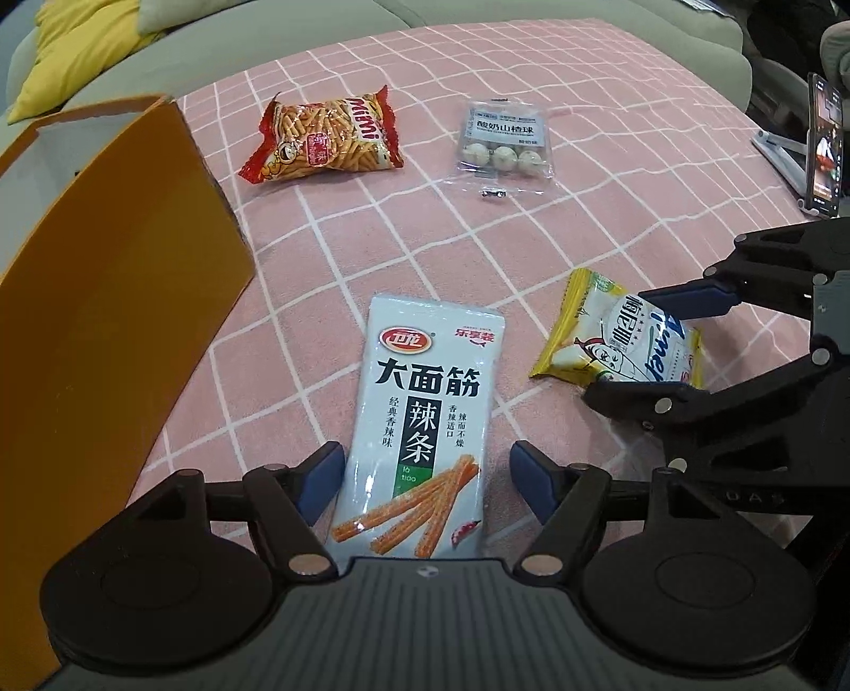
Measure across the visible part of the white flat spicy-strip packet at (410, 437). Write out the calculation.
True span ≈ 5.2 cm
Edges: (354, 431), (484, 447)
Apparent span = √((484 - 354)² + (447 - 431)²) = 131 px
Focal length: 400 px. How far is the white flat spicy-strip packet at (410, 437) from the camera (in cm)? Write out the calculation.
Depth = focal length · true span / apparent span = 400 · 5.2 / 131 = 15.9 cm
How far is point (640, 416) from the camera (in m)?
0.14
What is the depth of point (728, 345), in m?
0.18
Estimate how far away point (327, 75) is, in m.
0.31
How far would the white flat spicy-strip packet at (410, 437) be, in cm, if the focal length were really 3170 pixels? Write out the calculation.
Depth = focal length · true span / apparent span = 3170 · 5.2 / 131 = 125.8 cm
